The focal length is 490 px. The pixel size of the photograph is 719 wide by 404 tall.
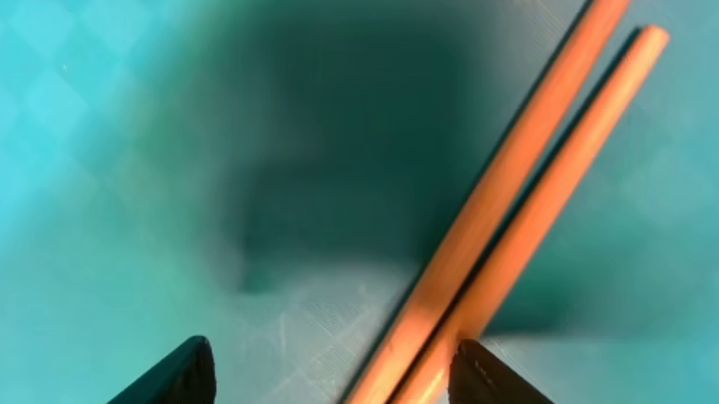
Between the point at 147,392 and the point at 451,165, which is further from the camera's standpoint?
the point at 451,165

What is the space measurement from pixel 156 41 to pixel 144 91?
0.035 ft

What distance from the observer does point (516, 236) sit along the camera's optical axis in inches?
3.79

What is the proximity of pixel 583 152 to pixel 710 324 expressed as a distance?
1.65 inches

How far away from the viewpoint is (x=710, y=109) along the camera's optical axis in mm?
86

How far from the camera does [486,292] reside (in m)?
0.100

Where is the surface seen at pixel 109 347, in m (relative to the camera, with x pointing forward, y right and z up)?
(0.119, -0.062, -0.036)

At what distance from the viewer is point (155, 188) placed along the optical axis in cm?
10.5

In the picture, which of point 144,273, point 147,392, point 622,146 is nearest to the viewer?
point 147,392

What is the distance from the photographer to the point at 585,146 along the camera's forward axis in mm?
90

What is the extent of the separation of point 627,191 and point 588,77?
22 mm

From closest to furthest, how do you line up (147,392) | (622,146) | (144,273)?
(147,392) < (622,146) < (144,273)

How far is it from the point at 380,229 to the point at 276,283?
27mm

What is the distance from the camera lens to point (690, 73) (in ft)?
0.279

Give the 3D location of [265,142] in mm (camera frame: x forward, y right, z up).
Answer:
(99, -19, 12)

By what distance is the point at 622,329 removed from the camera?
0.099 m

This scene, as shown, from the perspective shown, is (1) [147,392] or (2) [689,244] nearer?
(1) [147,392]

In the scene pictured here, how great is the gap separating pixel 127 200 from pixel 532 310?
0.293ft

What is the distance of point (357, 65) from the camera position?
9.2 cm

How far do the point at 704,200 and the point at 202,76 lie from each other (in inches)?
3.81

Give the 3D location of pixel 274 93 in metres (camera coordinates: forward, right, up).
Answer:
(0.096, -0.017, 0.022)

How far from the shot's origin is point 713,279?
9.4 centimetres

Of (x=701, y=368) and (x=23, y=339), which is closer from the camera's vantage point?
(x=701, y=368)
